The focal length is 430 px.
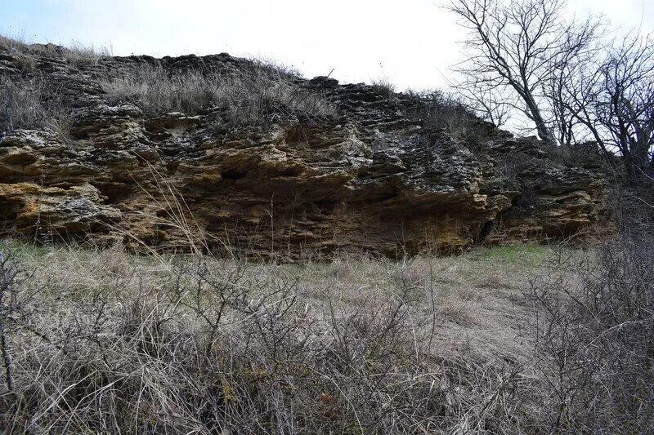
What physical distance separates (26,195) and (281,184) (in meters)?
3.13

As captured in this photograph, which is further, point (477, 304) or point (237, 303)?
point (477, 304)

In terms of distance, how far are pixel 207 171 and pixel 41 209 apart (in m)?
2.00

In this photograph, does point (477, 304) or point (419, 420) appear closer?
point (419, 420)

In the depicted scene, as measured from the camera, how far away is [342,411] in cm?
208

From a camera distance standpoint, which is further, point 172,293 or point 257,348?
point 172,293

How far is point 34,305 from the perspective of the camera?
2.57 m

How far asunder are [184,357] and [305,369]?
25.6 inches

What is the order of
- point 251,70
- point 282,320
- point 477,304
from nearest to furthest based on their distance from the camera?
point 282,320 < point 477,304 < point 251,70

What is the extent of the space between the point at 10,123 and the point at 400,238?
5.71m

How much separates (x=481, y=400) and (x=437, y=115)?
722cm

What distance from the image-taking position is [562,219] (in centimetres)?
880

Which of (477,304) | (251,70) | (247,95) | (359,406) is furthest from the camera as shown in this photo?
(251,70)

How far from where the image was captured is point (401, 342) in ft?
9.06

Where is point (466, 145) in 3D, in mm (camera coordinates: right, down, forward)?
(2833, -1462, 8828)

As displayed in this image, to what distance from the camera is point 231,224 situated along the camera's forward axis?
20.9 feet

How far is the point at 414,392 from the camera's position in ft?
7.73

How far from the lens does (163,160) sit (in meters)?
5.88

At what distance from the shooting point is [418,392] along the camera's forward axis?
2.35 m

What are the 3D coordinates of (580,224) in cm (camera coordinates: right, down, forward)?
(526, 15, 903)

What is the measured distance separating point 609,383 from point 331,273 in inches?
139

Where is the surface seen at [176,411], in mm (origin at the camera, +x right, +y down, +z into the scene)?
(-702, 910, 2031)

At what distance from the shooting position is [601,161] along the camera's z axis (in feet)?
34.1
